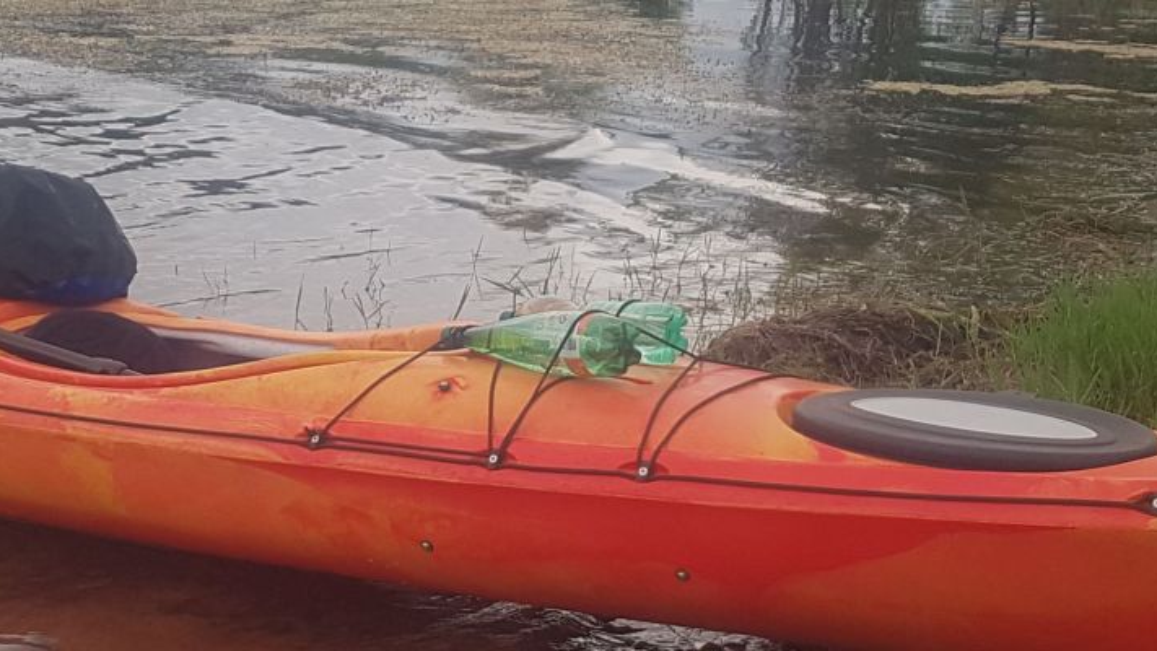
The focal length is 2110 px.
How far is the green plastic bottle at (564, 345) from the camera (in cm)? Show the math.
Endpoints: (462, 343), (639, 343)
Real size ~ 30.1 cm
Size in the image = 639 - 462 = 177 px
Distance = focal length * real size / size in the image = 2110 * 30.1 / 177 = 358.8 cm
